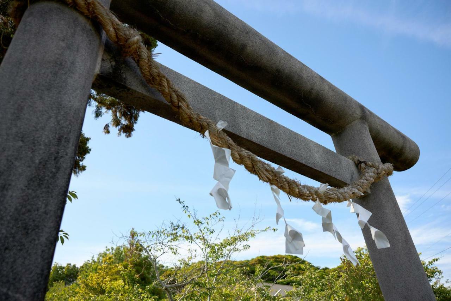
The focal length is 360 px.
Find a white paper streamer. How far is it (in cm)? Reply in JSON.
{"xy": [221, 172], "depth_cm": 175.1}
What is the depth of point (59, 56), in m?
1.524
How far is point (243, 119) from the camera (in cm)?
238.6
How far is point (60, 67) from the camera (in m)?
1.506
